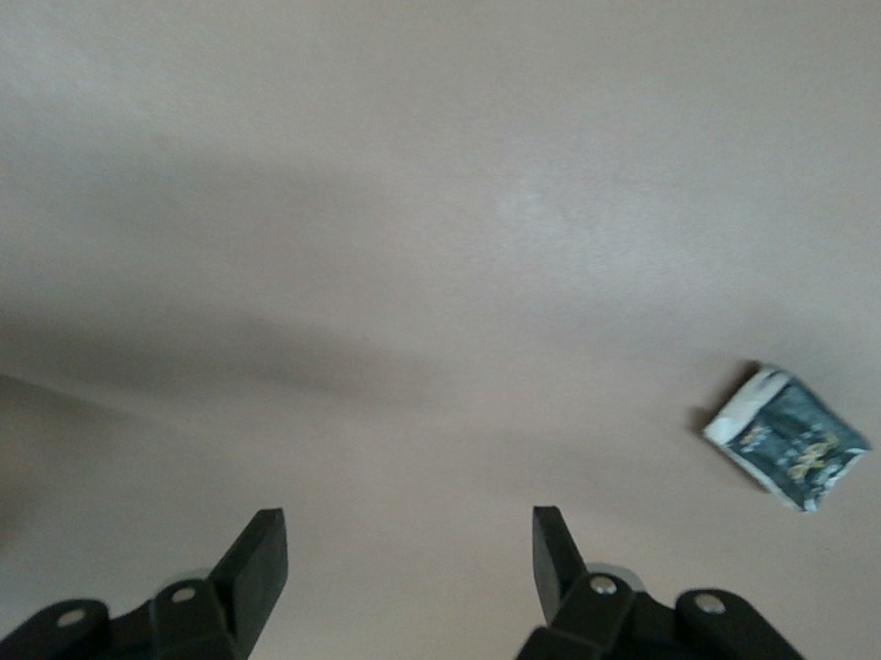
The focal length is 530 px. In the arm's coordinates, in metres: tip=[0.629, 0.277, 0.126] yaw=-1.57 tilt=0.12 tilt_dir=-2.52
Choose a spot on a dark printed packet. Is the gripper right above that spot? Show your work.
Dark printed packet: pixel (775, 429)
Where the gripper would land: (405, 393)
Error right in the picture ~ 0.196 m
Error up in the picture ~ -0.018 m
Picture right, in the arm's axes = (cos(yaw), sin(yaw)) = (cos(-1.57), sin(-1.57)) = (0.001, -1.000)
Picture up, in the arm's axes = (-sin(yaw), cos(yaw)) = (1.000, 0.001)
Move = error right * picture right + error up * picture up = 0.196 * (0.001, -1.000) + (-0.018) * (1.000, 0.001) = (-0.018, -0.196) m
Target = tip + move = (0.629, 0.277) + (-0.018, -0.196) = (0.611, 0.081) m
Distance to move = sqrt((-0.018)**2 + (-0.196)**2) = 0.197 m
Lined up (within 0.02 m)? 0.197 >= 0.02, so no
